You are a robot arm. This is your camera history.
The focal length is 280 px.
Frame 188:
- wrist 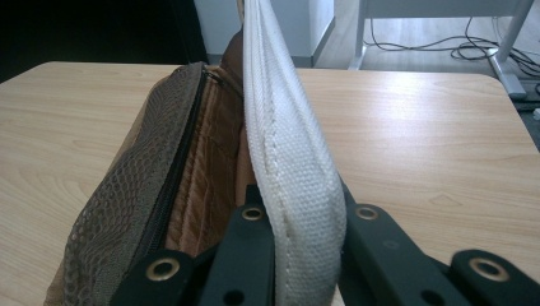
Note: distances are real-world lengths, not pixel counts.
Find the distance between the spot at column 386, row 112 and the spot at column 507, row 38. Approximately 67.2 in.
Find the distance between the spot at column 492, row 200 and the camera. 8.1 in from the camera.
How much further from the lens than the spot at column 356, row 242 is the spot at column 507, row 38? Around 54.6 in, I think.
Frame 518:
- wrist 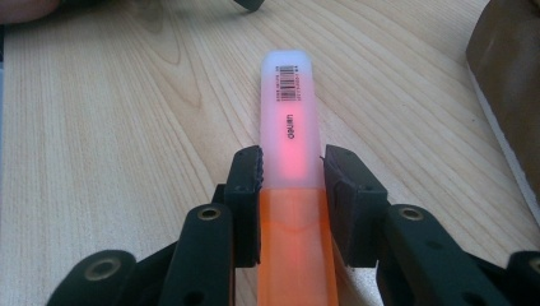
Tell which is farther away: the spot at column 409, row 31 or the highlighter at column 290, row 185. It would be the spot at column 409, row 31.
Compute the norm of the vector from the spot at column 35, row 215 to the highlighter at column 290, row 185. That's roughly 4.4 in.
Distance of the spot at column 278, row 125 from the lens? Around 4.1 in.
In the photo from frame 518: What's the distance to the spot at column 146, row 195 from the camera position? It's 4.7 in away.
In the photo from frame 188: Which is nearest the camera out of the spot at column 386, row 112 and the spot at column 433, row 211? The spot at column 433, row 211 is in front.
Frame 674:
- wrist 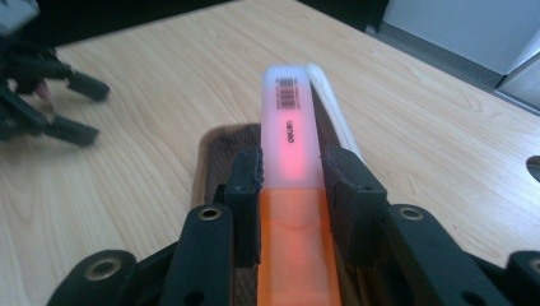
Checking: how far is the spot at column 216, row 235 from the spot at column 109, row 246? The distance is about 7.9 in.
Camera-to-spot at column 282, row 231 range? It's about 3.4 in away.
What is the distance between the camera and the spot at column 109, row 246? It's roughly 8.5 in from the lens.
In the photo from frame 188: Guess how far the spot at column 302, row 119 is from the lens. Close to 3.3 in.
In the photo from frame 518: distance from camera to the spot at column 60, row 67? The camera is 7.0 in from the spot at column 60, row 67.
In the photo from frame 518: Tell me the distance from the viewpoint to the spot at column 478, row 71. 5.2 in.
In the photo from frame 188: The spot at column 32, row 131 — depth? Somewhere near 14.6 in.
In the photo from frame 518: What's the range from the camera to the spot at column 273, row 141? The spot at column 273, row 141 sits about 3.9 in away.
